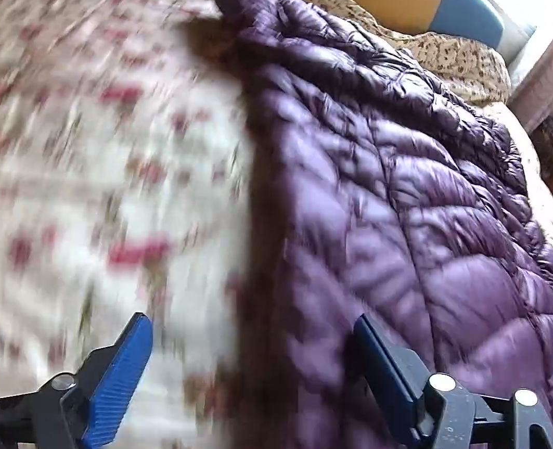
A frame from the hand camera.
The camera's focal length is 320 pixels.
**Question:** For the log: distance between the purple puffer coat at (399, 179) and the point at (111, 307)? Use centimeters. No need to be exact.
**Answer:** Roughly 19 cm in a straight line.

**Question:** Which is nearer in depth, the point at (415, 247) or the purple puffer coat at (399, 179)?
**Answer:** The point at (415, 247) is closer to the camera.

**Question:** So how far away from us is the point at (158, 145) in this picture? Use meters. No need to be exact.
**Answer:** 0.17 m.

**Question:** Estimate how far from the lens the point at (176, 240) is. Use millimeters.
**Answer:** Close to 141 mm.

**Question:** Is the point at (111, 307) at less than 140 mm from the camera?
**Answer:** yes

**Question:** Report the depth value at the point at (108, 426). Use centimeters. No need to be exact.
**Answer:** Depth: 7 cm.

